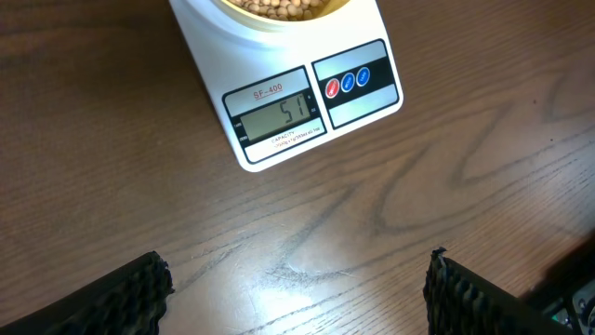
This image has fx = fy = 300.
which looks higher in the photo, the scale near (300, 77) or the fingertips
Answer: the scale near (300, 77)
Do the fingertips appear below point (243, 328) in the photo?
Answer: no
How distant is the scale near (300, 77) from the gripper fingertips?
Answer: about 0.168 metres
